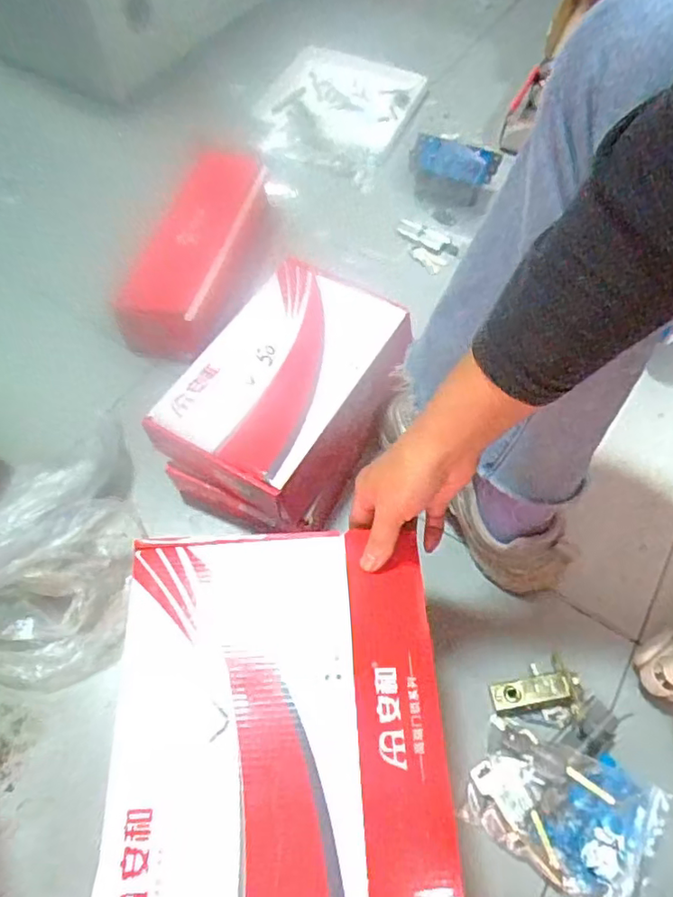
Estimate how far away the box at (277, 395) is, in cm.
61.8
